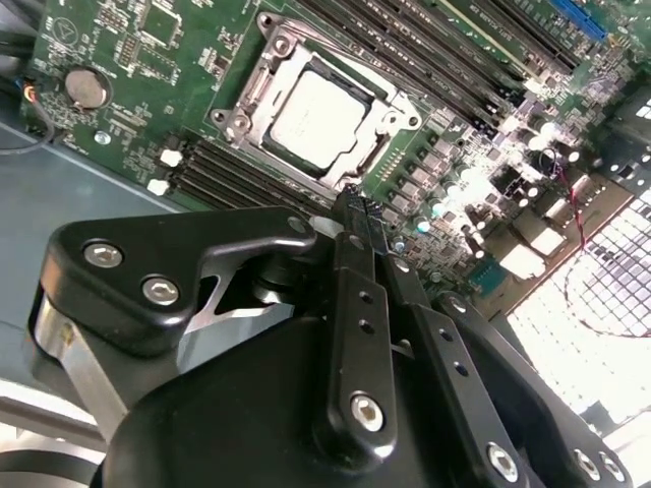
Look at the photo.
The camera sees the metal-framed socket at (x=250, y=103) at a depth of 21.7 centimetres.
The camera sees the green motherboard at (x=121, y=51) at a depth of 20.8 centimetres.
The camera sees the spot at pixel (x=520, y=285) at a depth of 25.7 centimetres.
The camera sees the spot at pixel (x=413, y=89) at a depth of 21.9 centimetres.
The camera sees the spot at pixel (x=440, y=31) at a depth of 20.2 centimetres.
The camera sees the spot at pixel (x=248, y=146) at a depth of 23.3 centimetres.
